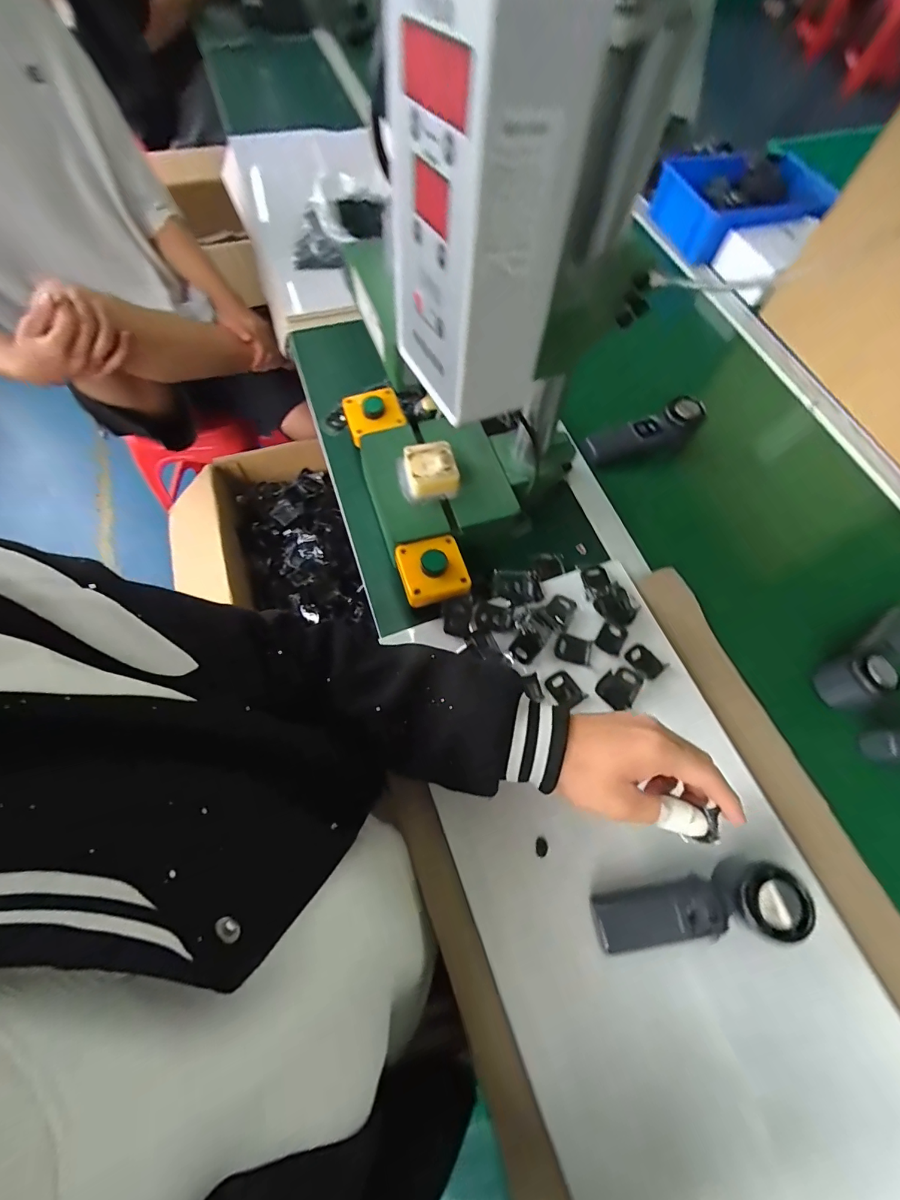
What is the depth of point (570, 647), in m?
0.477
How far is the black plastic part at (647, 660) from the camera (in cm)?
48.5
